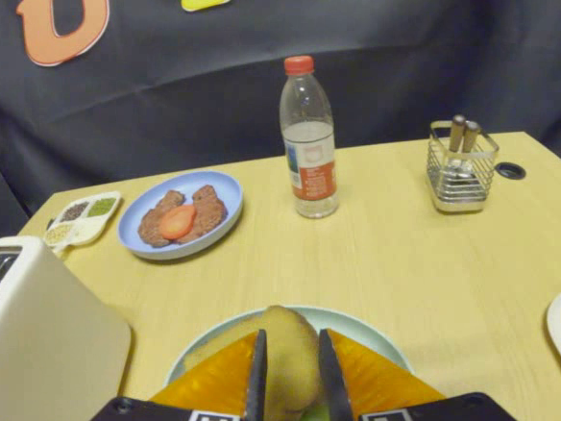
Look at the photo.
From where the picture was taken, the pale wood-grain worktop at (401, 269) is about 318 millimeters away.
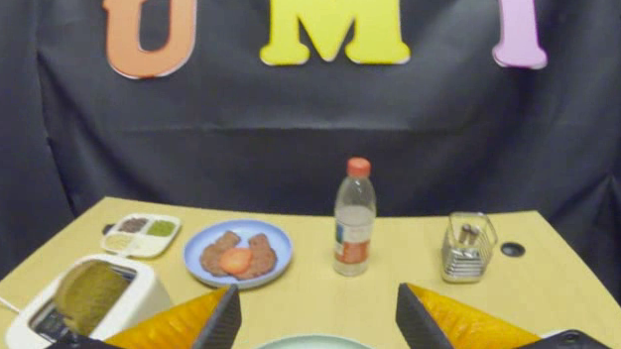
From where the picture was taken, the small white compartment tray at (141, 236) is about 597 millimeters away.
